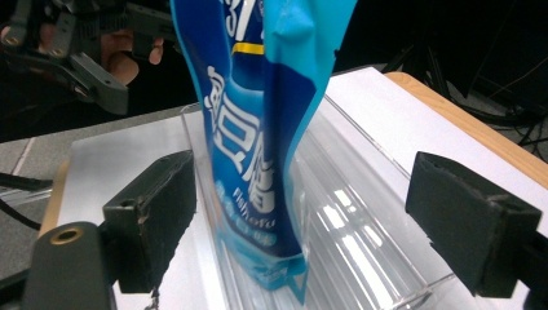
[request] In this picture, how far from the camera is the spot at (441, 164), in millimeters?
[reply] 82 millimeters
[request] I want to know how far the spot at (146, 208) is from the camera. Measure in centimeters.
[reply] 6.3 centimeters
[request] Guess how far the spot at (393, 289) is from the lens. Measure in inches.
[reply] 9.2 inches
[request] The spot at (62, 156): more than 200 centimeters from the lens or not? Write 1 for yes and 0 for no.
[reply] 0
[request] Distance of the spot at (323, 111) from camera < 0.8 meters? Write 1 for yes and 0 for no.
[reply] 1
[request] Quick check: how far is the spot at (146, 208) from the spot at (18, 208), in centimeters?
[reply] 149.3 centimeters
